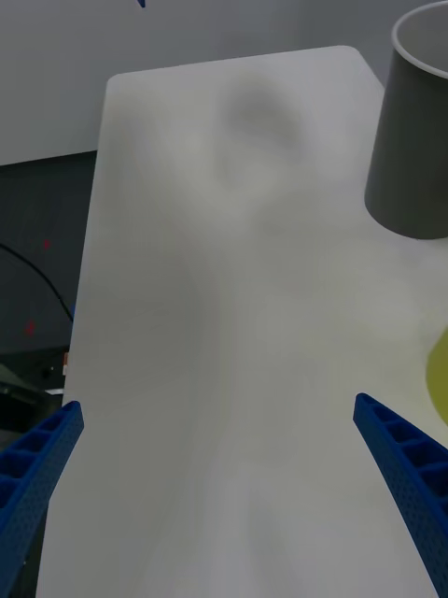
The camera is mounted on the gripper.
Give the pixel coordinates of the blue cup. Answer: not in the image
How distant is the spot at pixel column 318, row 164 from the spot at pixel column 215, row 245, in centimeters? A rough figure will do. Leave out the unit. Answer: 26
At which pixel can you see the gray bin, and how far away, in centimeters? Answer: column 412, row 141, 43 cm
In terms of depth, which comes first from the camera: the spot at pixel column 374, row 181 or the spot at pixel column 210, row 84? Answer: spot at pixel column 374, row 181
